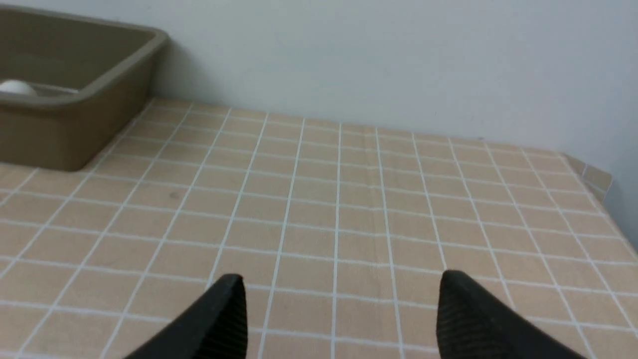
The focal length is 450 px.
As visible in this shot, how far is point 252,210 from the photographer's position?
0.41 meters

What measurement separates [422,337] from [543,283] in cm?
13.3

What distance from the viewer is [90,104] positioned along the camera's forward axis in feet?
1.30

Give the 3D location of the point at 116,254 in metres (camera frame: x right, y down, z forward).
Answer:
(-0.162, 0.051, 0.347)

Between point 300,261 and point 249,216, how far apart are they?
0.07 metres

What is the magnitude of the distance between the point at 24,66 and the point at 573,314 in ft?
2.13

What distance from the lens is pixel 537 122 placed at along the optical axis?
22.77 inches

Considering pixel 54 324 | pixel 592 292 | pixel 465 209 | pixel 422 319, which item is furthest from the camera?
pixel 465 209

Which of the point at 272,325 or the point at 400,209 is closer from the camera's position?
the point at 272,325

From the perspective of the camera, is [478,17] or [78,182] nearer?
[78,182]

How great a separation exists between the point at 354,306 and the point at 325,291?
0.02 meters

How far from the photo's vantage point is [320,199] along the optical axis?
44.4 centimetres

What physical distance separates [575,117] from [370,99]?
258 millimetres

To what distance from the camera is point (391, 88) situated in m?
0.56

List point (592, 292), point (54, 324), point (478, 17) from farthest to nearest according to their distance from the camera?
point (478, 17)
point (592, 292)
point (54, 324)

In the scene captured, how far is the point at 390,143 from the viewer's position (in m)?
0.56

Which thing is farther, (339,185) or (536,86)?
(536,86)

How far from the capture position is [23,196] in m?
0.39

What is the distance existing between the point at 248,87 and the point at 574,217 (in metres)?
0.41

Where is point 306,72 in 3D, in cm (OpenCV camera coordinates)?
(-2.7, -14.3, 56.0)

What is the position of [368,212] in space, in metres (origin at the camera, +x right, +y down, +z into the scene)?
(0.038, 0.024, 0.436)

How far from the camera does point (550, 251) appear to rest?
420 millimetres

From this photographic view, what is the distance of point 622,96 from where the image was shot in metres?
0.55
